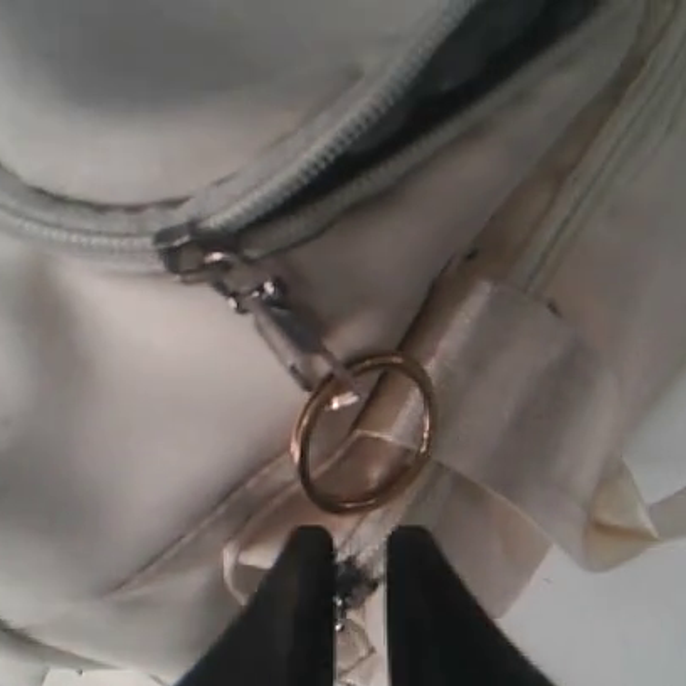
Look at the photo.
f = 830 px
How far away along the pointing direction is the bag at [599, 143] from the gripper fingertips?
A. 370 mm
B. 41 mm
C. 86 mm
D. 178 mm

C. 86 mm

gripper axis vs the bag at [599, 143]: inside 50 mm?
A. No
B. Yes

A. No

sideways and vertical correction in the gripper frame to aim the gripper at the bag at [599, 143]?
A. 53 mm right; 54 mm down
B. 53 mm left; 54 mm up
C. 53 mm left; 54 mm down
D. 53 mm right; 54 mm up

D. 53 mm right; 54 mm up

